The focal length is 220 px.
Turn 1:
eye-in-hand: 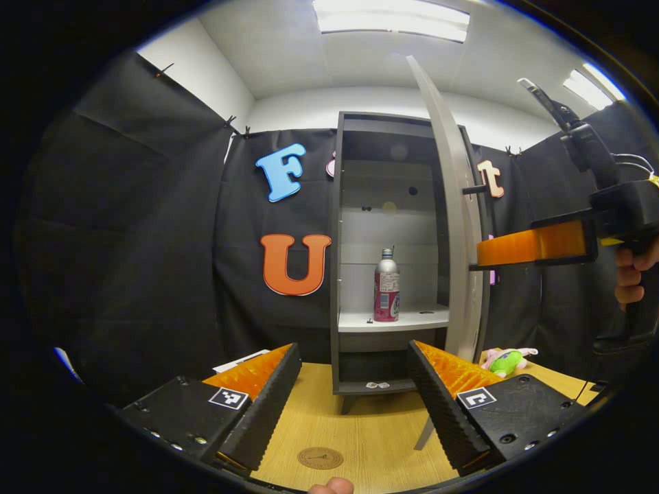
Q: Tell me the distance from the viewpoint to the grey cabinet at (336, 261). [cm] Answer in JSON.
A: {"result_cm": 44.6}
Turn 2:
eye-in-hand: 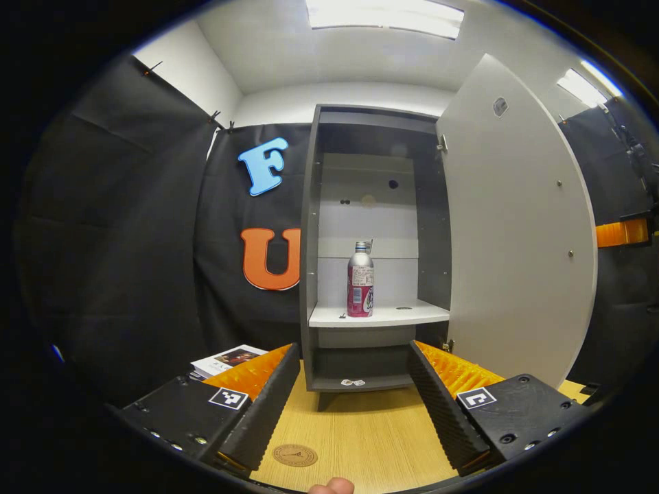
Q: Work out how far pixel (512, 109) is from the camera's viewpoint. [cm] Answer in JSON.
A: {"result_cm": 19.3}
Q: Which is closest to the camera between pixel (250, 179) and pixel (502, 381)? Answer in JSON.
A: {"result": "pixel (502, 381)"}
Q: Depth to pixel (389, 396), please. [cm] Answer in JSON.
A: {"result_cm": 49.0}
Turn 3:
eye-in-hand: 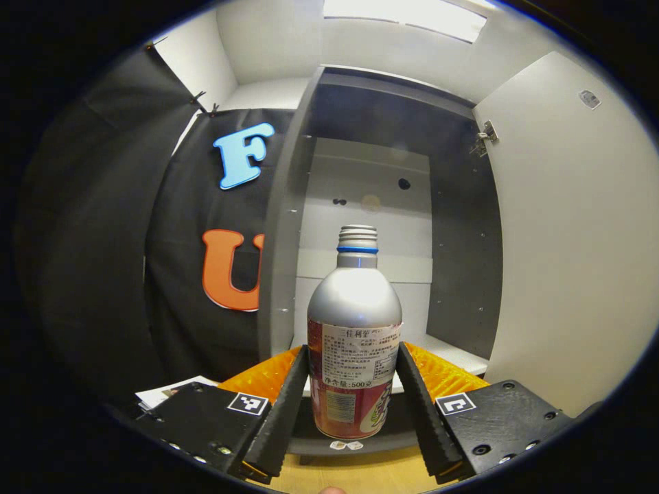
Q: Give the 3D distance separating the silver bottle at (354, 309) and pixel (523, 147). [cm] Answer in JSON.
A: {"result_cm": 36.3}
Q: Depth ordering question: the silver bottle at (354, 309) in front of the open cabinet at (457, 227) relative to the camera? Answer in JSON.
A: {"result": true}
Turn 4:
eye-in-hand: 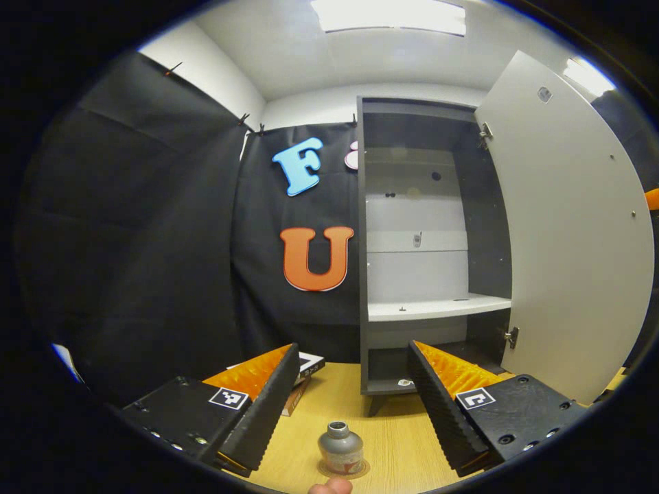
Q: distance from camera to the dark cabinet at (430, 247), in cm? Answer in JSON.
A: {"result_cm": 61.5}
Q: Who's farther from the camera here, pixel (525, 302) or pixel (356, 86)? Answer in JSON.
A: {"result": "pixel (356, 86)"}
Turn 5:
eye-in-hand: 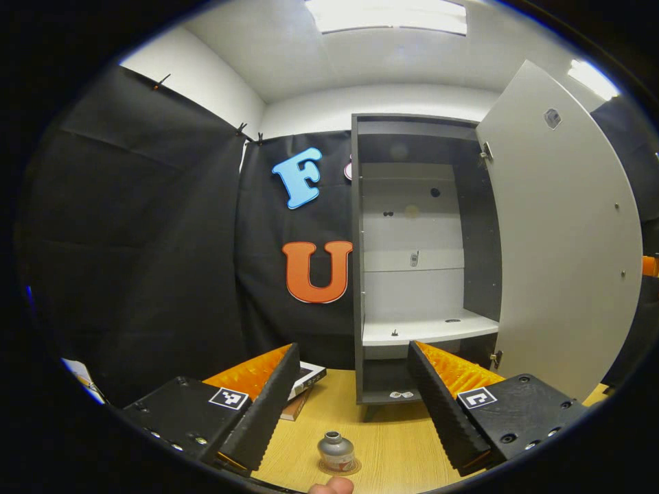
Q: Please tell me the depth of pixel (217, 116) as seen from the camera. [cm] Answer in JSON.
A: {"result_cm": 86.2}
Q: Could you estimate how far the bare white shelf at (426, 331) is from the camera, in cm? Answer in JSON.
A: {"result_cm": 42.2}
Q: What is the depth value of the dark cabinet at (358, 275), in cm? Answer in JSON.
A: {"result_cm": 43.1}
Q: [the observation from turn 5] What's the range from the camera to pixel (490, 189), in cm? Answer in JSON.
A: {"result_cm": 41.3}
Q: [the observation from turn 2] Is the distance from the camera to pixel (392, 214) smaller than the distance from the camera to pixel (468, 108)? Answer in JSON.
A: {"result": false}
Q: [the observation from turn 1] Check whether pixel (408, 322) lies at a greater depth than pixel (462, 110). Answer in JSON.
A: {"result": false}
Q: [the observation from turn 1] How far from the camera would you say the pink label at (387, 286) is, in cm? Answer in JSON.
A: {"result_cm": 46.0}
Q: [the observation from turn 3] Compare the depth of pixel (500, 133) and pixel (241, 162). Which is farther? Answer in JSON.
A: {"result": "pixel (241, 162)"}
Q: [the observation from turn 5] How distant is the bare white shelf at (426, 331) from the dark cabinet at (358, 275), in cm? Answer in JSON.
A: {"result_cm": 21.8}
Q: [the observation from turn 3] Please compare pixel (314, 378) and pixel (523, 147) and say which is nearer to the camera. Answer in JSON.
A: {"result": "pixel (314, 378)"}
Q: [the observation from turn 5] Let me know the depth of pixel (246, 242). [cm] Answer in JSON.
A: {"result_cm": 95.4}
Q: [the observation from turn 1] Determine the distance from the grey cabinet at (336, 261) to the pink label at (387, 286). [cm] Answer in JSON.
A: {"result_cm": 12.8}
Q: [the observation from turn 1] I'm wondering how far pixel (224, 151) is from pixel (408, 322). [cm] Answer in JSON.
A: {"result_cm": 119.4}
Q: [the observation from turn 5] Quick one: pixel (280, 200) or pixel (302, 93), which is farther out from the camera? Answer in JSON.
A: {"result": "pixel (302, 93)"}
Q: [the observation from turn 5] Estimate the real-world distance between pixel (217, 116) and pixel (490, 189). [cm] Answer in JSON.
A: {"result_cm": 126.2}
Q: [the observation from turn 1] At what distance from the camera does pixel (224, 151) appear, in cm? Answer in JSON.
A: {"result_cm": 97.6}
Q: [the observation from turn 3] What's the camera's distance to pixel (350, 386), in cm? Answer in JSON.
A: {"result_cm": 10.3}
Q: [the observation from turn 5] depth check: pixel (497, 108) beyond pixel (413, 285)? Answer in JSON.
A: {"result": false}
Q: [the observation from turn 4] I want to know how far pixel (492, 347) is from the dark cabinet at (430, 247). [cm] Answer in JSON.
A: {"result_cm": 38.6}
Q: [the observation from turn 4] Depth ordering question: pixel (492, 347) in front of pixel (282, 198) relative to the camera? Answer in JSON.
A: {"result": true}
